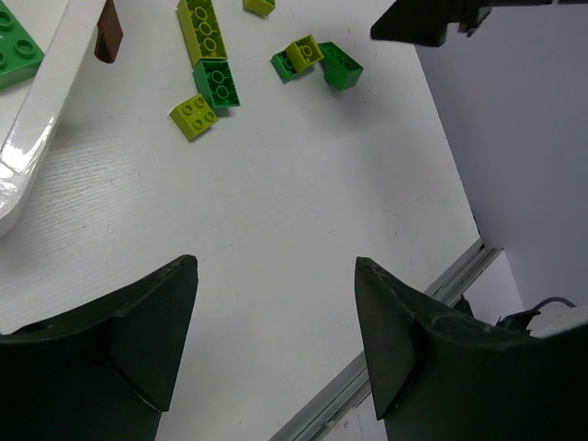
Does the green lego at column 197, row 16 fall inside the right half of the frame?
no
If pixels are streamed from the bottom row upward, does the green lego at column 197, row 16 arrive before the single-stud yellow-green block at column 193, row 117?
no
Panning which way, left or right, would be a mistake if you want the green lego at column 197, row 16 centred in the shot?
right
